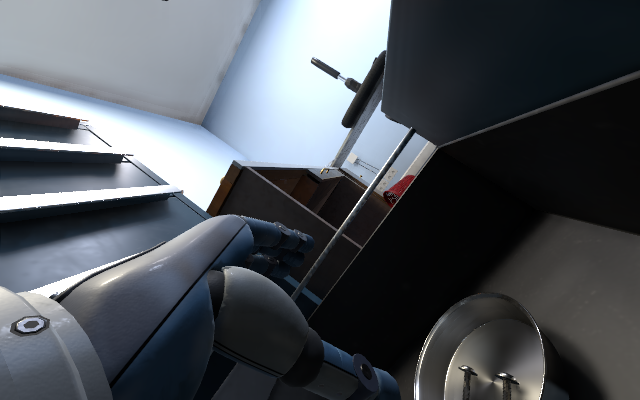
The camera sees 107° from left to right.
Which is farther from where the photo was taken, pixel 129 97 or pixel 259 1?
pixel 259 1

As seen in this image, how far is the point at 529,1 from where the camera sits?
8.8 cm

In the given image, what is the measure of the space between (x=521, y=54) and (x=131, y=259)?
0.179 metres

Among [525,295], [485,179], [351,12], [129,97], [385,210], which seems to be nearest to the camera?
[525,295]

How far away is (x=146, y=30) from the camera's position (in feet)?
6.227

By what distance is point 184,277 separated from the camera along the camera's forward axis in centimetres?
6.5

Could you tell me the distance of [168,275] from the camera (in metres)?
0.062

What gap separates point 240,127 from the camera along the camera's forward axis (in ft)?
9.493

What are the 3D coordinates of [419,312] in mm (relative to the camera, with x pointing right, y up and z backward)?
(162, -184, -387)

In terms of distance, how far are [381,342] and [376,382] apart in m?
0.368

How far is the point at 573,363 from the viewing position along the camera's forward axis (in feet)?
0.618

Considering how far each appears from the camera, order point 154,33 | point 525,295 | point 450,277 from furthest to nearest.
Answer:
1. point 154,33
2. point 450,277
3. point 525,295

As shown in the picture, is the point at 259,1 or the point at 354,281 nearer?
the point at 354,281

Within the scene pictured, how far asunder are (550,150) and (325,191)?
49.58 inches

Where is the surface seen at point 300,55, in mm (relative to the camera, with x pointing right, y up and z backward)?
(-216, 1602, -2630)

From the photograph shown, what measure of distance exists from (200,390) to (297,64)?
2871 mm

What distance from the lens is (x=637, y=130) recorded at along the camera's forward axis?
0.106m

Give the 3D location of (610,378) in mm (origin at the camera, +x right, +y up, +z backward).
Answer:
(202, -124, -165)

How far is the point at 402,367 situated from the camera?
1.244ft

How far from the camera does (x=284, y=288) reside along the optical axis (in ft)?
1.501

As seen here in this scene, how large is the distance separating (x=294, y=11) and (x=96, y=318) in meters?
3.291

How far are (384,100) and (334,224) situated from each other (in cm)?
165.6
